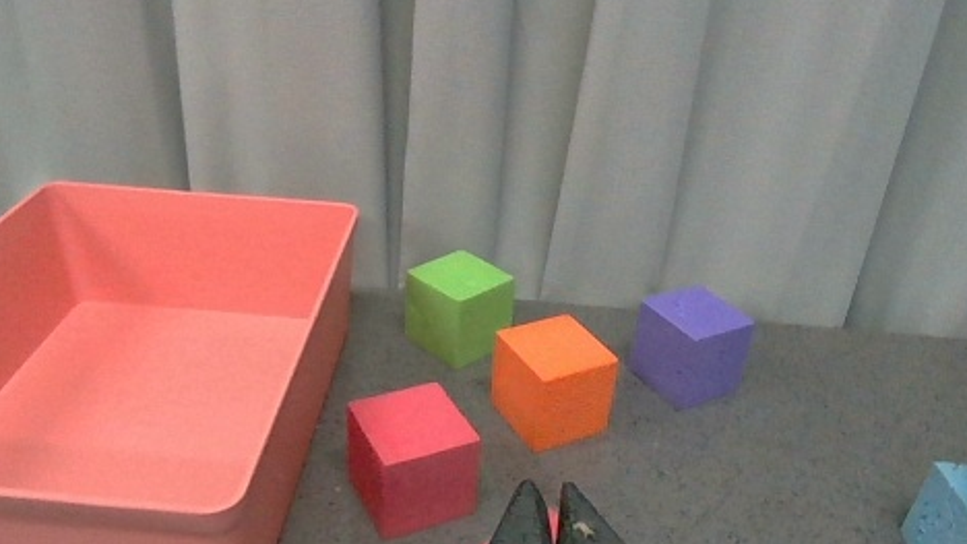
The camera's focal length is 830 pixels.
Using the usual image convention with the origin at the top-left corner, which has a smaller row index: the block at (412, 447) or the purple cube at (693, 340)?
The purple cube.
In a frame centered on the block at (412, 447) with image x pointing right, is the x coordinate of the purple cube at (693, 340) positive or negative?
Positive.
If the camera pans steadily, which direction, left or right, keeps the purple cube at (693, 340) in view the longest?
Right.
